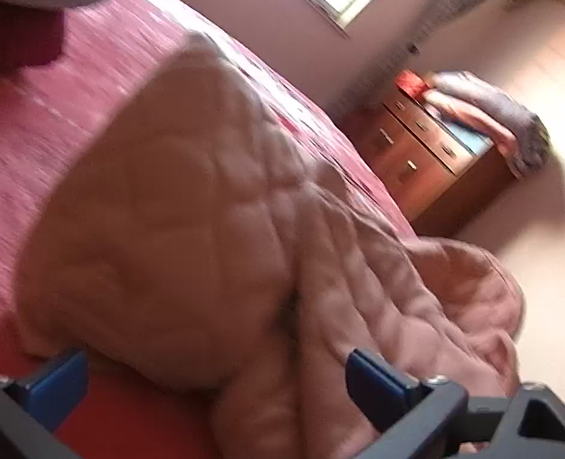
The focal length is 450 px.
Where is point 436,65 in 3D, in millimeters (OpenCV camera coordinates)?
(923, -954, 2394)

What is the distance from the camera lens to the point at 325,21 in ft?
7.411

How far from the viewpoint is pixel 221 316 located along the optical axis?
0.162m

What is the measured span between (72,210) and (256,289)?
0.075 meters

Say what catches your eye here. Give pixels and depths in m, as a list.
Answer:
- pink quilted coat (221, 237): 0.162 m
- wooden dresser (437, 154): 1.877 m

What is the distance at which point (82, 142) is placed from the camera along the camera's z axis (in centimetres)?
29.8

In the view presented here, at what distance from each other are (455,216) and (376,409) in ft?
6.265

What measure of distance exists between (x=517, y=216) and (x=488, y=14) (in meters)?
1.340

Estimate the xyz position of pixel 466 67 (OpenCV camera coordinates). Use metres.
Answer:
(1.098, -0.943, 2.346)

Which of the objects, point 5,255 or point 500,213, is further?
point 500,213

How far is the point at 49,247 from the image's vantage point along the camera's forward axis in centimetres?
15.2

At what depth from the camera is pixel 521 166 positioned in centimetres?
170.0

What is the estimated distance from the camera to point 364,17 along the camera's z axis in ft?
7.468

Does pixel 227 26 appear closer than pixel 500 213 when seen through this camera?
No

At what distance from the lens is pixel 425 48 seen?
7.665ft

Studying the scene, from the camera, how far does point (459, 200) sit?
71.58 inches

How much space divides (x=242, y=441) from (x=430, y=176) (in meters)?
1.835
